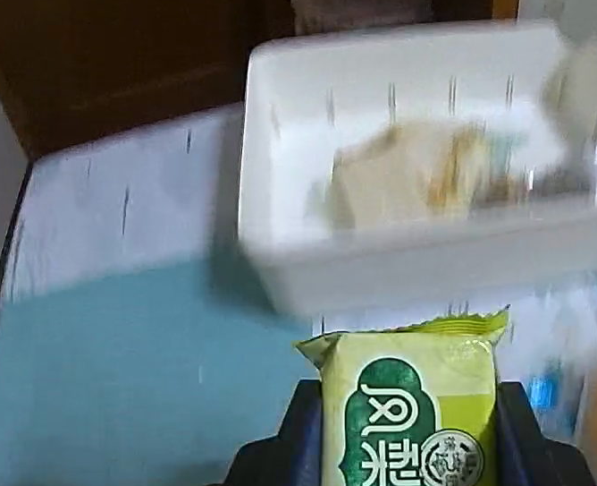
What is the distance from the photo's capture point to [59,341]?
39.9cm

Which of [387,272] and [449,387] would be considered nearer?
[449,387]

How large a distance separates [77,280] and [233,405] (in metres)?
0.188

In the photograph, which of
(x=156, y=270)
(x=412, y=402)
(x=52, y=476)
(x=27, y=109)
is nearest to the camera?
(x=412, y=402)

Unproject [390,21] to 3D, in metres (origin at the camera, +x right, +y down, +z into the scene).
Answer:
(0.192, -0.497, 1.149)

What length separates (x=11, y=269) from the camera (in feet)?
1.512

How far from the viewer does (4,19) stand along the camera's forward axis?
133.6 centimetres

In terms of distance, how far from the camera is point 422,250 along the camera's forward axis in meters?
0.316

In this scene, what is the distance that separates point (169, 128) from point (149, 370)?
11.37 inches

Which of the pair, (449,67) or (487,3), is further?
(487,3)

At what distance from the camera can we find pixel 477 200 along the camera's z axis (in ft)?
1.315

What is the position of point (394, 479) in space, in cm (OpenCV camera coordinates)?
(1.7, 4.6, 9.8)

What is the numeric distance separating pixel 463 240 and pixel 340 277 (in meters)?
0.077

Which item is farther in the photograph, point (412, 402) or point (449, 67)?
point (449, 67)

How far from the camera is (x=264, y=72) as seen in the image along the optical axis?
18.69 inches

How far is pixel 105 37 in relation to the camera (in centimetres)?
145.5

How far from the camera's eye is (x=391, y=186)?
1.295 feet

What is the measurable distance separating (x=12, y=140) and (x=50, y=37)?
0.349 meters

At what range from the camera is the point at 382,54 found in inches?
18.71

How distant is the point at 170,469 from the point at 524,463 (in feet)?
0.935

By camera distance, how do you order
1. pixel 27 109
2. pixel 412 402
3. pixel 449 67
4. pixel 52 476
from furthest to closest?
1. pixel 27 109
2. pixel 449 67
3. pixel 52 476
4. pixel 412 402

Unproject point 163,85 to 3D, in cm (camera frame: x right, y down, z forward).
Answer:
(-42.3, -47.5, 160.7)

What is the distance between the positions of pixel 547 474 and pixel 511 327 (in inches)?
11.37
